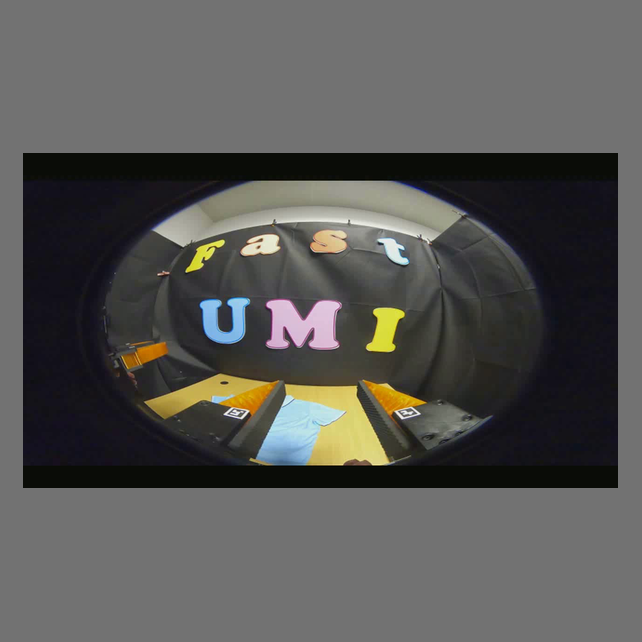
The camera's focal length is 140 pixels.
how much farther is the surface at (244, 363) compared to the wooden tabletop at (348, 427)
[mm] 310
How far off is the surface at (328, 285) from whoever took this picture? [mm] 630
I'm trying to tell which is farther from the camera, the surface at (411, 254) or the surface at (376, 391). surface at (411, 254)
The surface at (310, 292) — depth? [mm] 637
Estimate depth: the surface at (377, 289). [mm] 639
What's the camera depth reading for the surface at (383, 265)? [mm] 600
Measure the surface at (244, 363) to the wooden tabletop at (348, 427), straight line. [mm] 681
